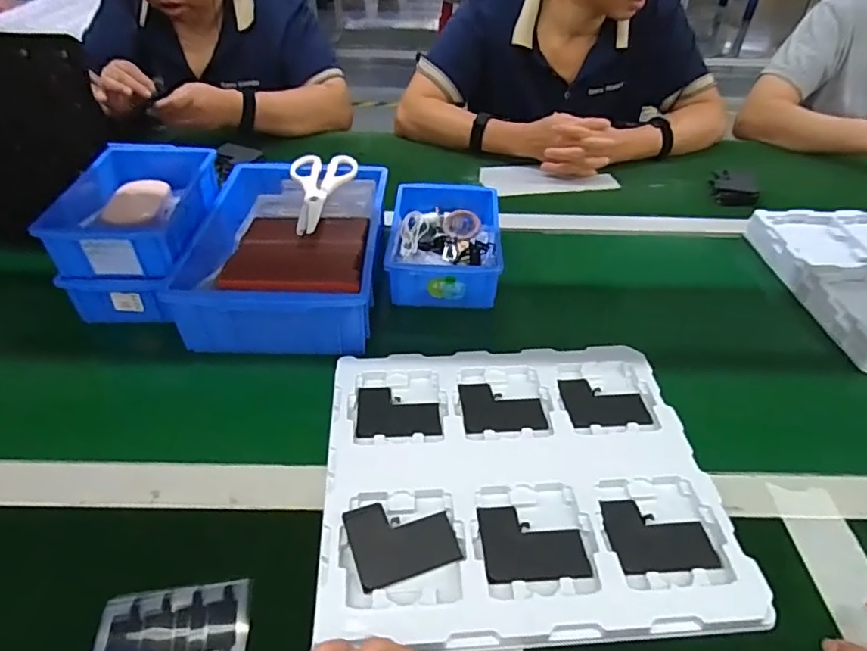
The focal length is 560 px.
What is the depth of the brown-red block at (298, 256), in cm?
60.4
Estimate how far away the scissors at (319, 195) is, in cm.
68.9
